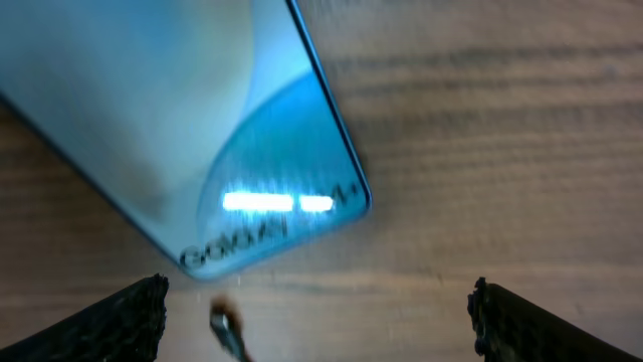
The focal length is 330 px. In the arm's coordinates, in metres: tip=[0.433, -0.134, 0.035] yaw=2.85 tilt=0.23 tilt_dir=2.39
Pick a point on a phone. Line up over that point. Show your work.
Phone: pixel (171, 91)
Where the gripper would land: (302, 228)
Gap right in the image ≈ -0.034 m
Gap up in the image ≈ 0.054 m
Image right, in the arm's axes = (cos(yaw), sin(yaw)) = (cos(2.85), sin(2.85)) = (-0.958, 0.287)
Image up, in the arm's axes = (-sin(yaw), cos(yaw)) = (-0.287, -0.958)
Move = gap right · image right + gap up · image up = -0.034 · (-0.958, 0.287) + 0.054 · (-0.287, -0.958) = (0.017, -0.061) m
Goal = tip + move = (0.433, -0.134) + (0.017, -0.061) = (0.450, -0.195) m
Length of the move = √(0.017² + (-0.061)²) = 0.063 m
Lined up before the move (within 0.02 m)? 0.063 ≥ 0.02, so no
